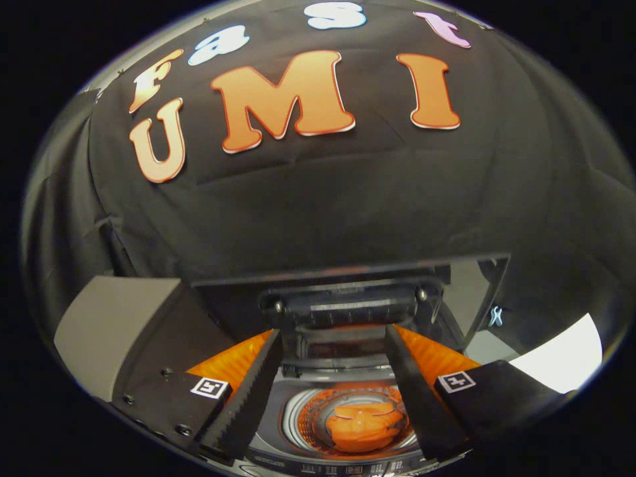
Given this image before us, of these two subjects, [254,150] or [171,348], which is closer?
[171,348]

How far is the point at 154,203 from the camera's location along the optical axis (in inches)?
26.64

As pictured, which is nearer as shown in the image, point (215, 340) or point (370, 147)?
point (215, 340)

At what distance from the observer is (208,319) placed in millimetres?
284

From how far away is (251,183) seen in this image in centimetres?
60.6

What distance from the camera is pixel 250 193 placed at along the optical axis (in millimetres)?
622

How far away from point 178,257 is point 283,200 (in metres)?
0.599

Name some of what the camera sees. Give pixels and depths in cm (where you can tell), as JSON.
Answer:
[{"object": "black cloth booth wall", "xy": [352, 199], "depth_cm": 60.5}, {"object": "orange garment", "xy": [364, 427]}]

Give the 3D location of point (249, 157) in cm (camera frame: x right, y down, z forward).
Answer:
(-20.5, -27.4, 56.5)

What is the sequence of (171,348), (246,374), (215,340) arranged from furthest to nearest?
(215,340) > (171,348) > (246,374)

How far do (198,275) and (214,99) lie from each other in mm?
806

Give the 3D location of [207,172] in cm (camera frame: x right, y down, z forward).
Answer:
(-36.5, -24.5, 59.6)

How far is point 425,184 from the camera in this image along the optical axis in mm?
558

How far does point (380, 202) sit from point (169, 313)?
594 mm

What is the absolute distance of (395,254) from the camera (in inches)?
26.83

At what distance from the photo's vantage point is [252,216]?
662 millimetres

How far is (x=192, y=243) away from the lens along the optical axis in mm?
750

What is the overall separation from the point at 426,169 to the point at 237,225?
63.2cm
